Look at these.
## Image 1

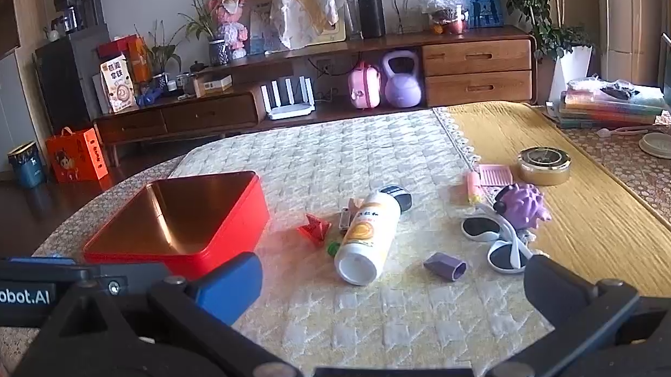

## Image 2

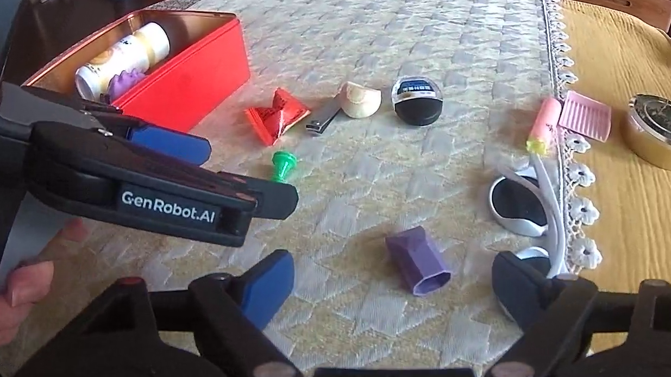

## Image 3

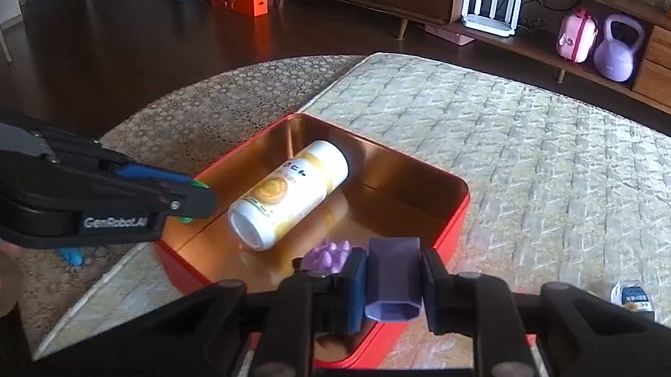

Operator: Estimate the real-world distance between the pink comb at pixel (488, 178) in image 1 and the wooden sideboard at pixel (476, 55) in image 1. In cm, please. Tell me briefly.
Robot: About 134.5 cm apart.
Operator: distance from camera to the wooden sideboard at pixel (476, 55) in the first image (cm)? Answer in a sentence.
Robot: I'd say 174.9 cm.
